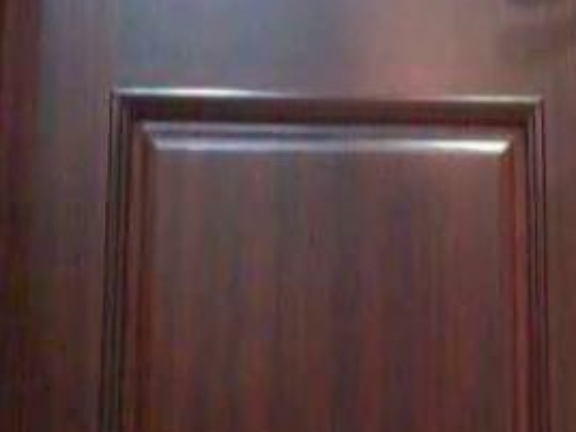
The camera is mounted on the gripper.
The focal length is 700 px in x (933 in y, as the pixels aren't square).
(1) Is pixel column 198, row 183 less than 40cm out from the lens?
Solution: No.
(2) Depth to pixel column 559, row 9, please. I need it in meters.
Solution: 0.734
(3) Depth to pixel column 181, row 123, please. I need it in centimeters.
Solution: 76.6
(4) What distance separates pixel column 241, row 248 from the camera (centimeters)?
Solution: 73.4
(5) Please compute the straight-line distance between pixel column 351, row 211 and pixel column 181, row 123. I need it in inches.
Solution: 7.3
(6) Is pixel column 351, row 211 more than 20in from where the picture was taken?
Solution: Yes.
